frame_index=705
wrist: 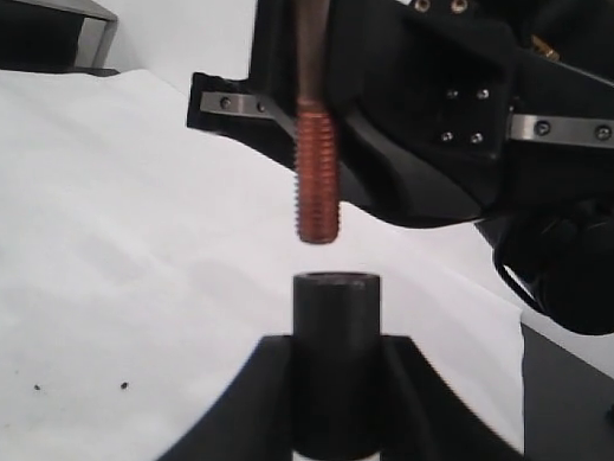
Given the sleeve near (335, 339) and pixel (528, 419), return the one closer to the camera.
sleeve near (335, 339)
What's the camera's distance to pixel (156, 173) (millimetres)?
560
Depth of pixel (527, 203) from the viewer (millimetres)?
155
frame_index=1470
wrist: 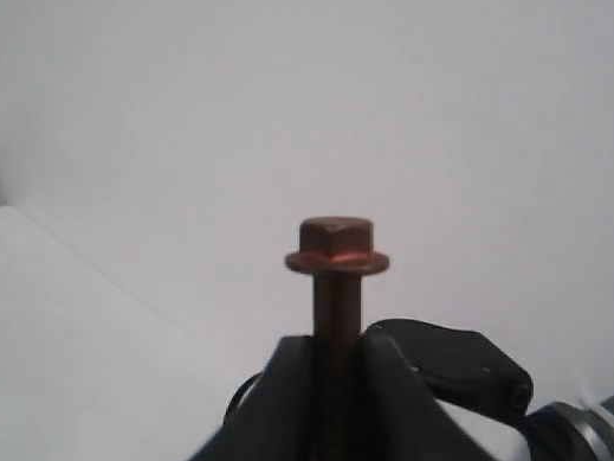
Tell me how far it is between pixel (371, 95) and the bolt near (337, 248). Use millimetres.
621
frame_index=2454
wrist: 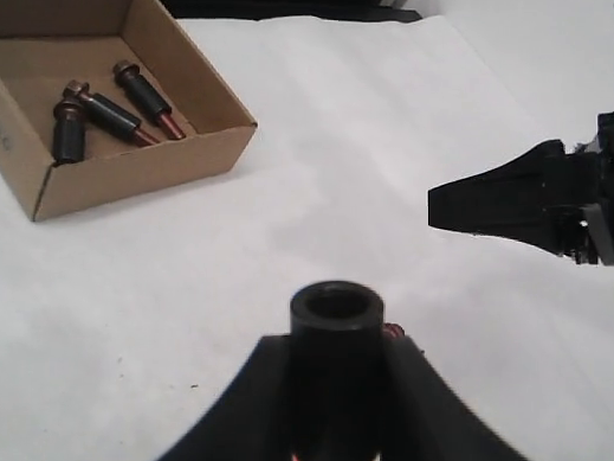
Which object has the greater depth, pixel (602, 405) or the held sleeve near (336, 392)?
pixel (602, 405)
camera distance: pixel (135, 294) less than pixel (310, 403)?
Nope
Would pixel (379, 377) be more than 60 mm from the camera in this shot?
Yep
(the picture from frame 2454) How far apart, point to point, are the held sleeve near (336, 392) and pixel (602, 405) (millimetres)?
471
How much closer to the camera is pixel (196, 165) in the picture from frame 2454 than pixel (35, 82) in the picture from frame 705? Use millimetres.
217
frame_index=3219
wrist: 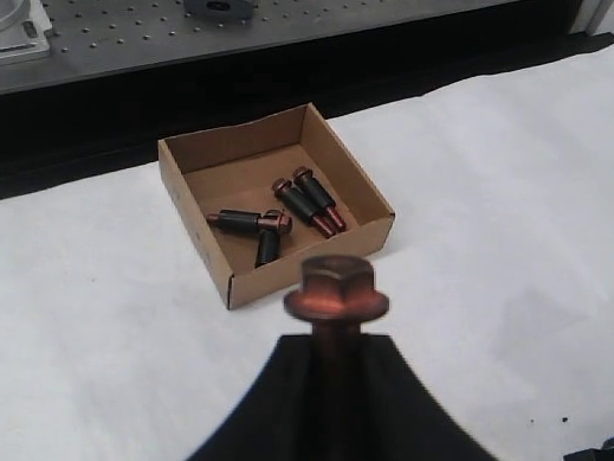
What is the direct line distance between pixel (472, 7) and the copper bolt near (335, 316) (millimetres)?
674
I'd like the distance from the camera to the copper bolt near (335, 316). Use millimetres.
104
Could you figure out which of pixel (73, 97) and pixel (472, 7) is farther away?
pixel (472, 7)
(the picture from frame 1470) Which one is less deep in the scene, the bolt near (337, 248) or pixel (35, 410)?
bolt near (337, 248)
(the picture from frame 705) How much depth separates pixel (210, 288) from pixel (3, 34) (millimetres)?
239
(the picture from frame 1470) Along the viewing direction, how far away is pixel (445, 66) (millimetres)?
679
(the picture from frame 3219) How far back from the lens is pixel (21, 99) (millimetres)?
511
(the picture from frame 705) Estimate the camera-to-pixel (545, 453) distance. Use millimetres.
443
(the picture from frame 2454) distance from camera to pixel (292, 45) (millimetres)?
599
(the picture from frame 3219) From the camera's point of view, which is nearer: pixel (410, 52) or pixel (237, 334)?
pixel (237, 334)
